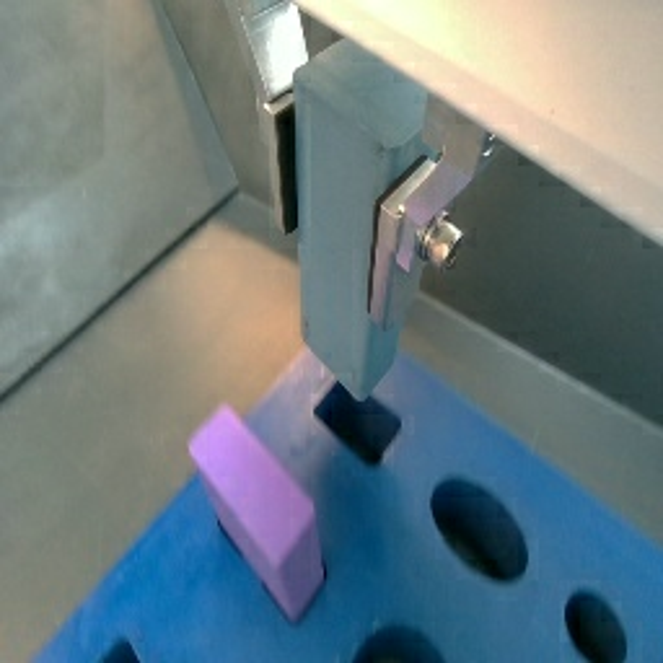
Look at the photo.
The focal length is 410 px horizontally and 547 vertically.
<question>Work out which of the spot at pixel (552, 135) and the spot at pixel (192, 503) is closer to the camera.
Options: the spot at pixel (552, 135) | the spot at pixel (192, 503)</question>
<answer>the spot at pixel (552, 135)</answer>
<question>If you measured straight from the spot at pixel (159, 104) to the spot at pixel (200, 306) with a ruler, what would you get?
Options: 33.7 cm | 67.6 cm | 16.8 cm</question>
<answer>16.8 cm</answer>
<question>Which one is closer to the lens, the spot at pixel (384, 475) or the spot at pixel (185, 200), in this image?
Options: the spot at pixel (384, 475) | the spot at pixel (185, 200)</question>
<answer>the spot at pixel (384, 475)</answer>
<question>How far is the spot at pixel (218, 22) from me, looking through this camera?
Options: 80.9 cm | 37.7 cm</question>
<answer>37.7 cm</answer>
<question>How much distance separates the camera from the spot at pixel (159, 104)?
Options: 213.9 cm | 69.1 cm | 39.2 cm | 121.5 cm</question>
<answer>39.2 cm</answer>
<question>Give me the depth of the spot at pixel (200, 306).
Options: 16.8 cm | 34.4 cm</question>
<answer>34.4 cm</answer>
